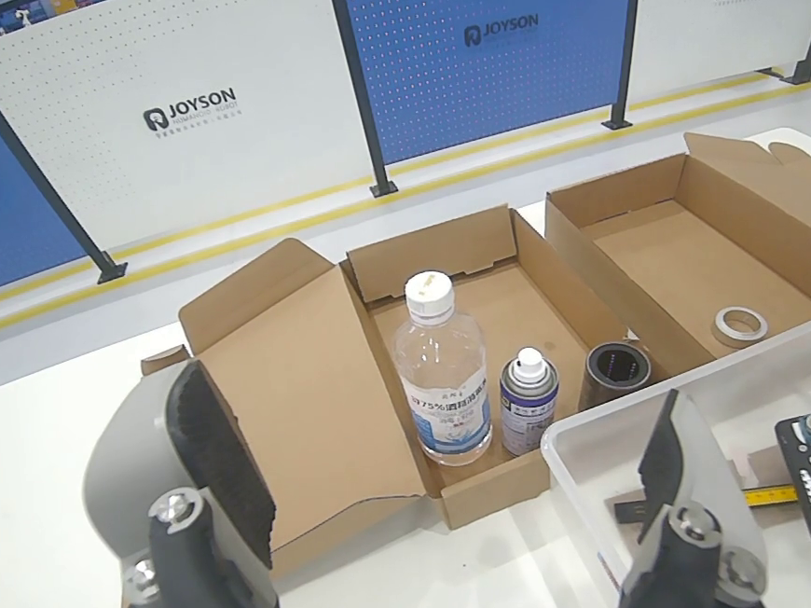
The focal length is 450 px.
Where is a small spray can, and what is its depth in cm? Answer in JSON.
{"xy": [529, 378], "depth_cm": 32.8}
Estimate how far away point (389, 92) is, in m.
2.144
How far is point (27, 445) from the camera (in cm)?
48.5
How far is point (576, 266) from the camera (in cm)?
53.5
